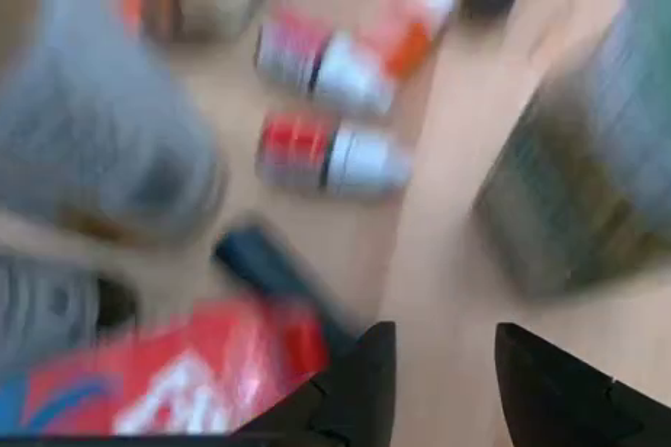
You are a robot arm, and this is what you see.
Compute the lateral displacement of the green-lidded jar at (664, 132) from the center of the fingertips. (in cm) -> 2.2 centimeters to the right
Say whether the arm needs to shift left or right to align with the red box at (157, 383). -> Left
